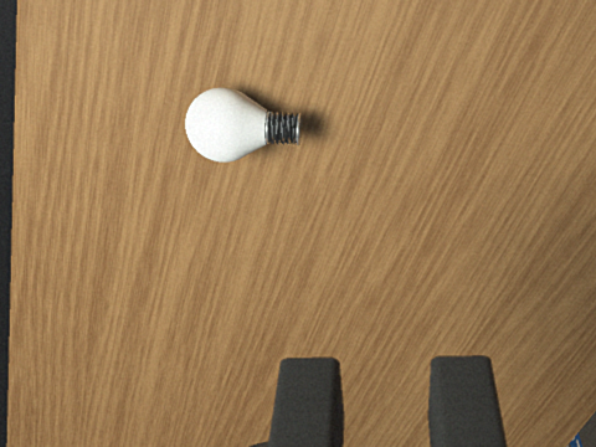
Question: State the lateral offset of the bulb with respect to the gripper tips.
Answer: 1.9 inches left or so.

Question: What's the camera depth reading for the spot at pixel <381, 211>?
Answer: Depth: 10.1 inches.

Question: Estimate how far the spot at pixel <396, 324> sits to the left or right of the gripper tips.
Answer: Estimate: 0.4 inches right.

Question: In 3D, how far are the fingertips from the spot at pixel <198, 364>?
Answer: I'd put it at 8.9 inches.

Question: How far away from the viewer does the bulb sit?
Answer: It's roughly 8.3 inches from the lens.

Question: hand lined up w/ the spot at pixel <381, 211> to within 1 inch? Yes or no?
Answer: no

